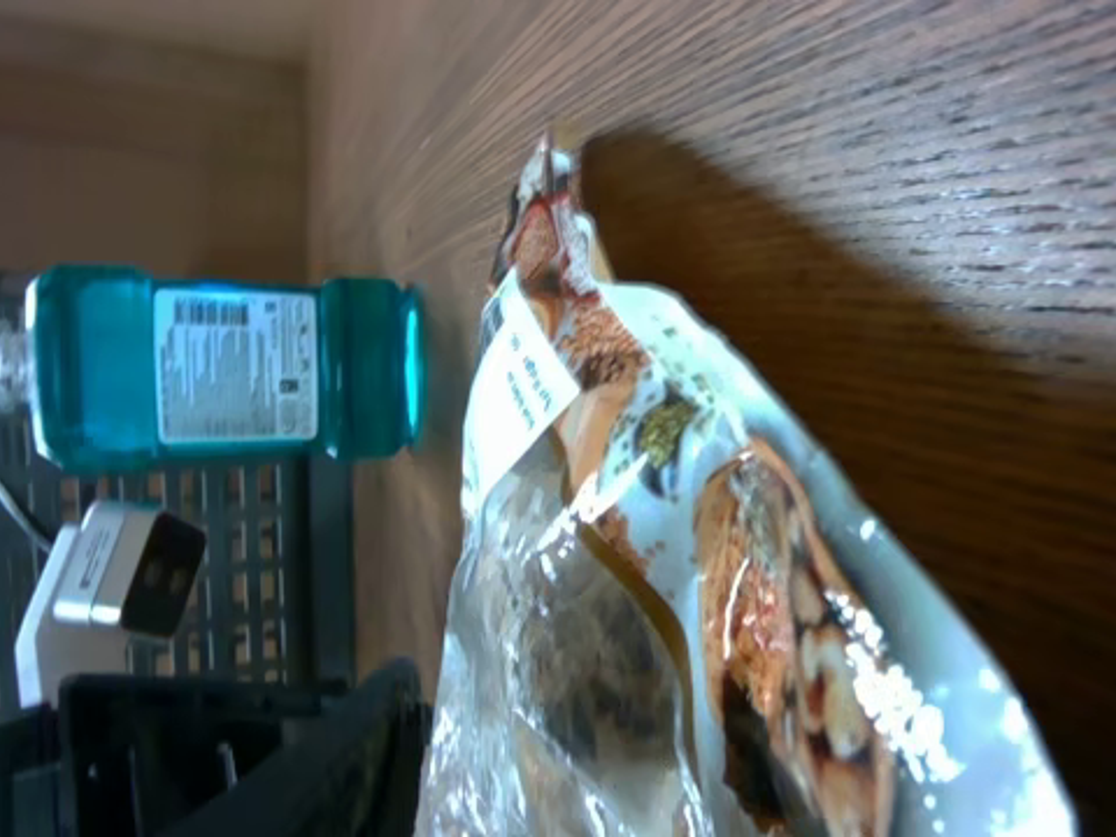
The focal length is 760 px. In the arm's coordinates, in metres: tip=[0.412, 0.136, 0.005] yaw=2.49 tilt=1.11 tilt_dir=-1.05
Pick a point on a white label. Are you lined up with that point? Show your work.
White label: pixel (233, 335)
Spot straight below the gripper: (764, 658)
Error right in the picture ≈ -0.229 m
Error up in the picture ≈ 0.050 m
Picture right, in the arm's axes = (cos(yaw), sin(yaw)) = (cos(2.49), sin(2.49)) = (-0.795, 0.606)
Picture up, in the arm's axes = (-sin(yaw), cos(yaw)) = (-0.606, -0.795)
Move = error right × picture right + error up × picture up = -0.229 × (-0.795, 0.606) + 0.050 × (-0.606, -0.795) = (0.152, -0.179) m
Target = tip + move = (0.412, 0.136) + (0.152, -0.179) = (0.564, -0.043) m
Length of the move = √(0.152² + (-0.179)²) = 0.235 m
Lined up (within 0.02 m)? 0.235 ≥ 0.02, so no
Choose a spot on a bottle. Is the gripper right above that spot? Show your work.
Bottle: pixel (196, 368)
Spot straight below the gripper: (764, 658)
Error right in the picture ≈ -0.230 m
Error up in the picture ≈ 0.038 m
Picture right, in the arm's axes = (cos(yaw), sin(yaw)) = (cos(2.49), sin(2.49)) = (-0.795, 0.606)
Picture up, in the arm's axes = (-sin(yaw), cos(yaw)) = (-0.606, -0.795)
Move = error right × picture right + error up × picture up = -0.230 × (-0.795, 0.606) + 0.038 × (-0.606, -0.795) = (0.160, -0.170) m
Target = tip + move = (0.412, 0.136) + (0.160, -0.170) = (0.572, -0.034) m
Length of the move = √(0.160² + (-0.170)²) = 0.233 m
Lined up (within 0.02 m)? 0.233 ≥ 0.02, so no
